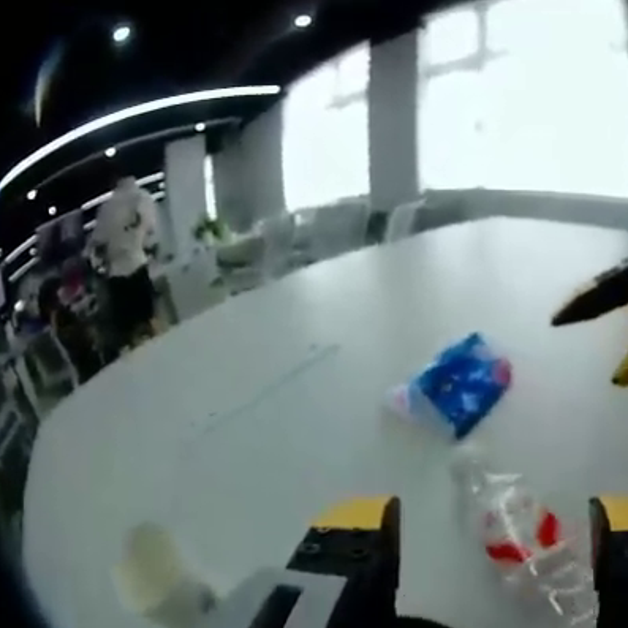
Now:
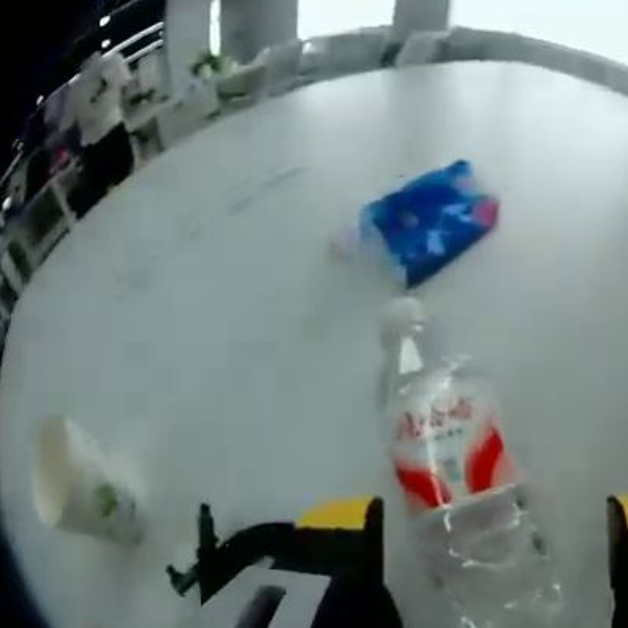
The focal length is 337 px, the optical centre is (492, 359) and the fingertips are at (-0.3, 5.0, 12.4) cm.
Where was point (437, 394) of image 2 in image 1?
[507, 496]
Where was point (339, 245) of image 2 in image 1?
[392, 409]
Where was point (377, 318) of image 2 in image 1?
[446, 462]
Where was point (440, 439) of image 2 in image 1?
[515, 520]
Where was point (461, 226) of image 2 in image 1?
[486, 387]
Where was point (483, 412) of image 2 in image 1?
[539, 501]
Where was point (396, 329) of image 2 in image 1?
[464, 464]
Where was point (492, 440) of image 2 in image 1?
[548, 517]
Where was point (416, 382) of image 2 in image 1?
[488, 491]
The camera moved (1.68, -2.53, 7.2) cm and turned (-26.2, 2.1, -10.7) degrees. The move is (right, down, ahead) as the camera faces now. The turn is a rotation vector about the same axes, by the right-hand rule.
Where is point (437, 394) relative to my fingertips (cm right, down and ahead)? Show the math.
In image 1: (507, 496)
Lens distortion: too large to triangulate
Estimated depth ~ 13.8 cm
Right of the camera = (x - centre x) * depth / focal length = (437 - 492) * 13.8 / 337 = -2.3 cm
Down from the camera = (y - centre y) * depth / focal length = (394 - 359) * 13.8 / 337 = 1.4 cm
Offset = (right, down, depth) - fingertips = (-2.3, 1.4, 13.8) - (-0.3, 5.0, 12.4) = (-2.0, -3.6, 1.4) cm
If I closed now, would that point be between the fingertips? no
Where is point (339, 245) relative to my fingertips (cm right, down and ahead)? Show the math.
In image 1: (392, 409)
Lens distortion: too large to triangulate
Estimated depth ~ 25.4 cm
Right of the camera ~ -13.1 cm
Down from the camera ~ -9.7 cm
Offset = (right, down, depth) - fingertips = (-13.1, -9.7, 25.4) - (-0.3, 5.0, 12.4) = (-12.8, -14.7, 13.0) cm
If I closed now, would that point be between the fingertips? no
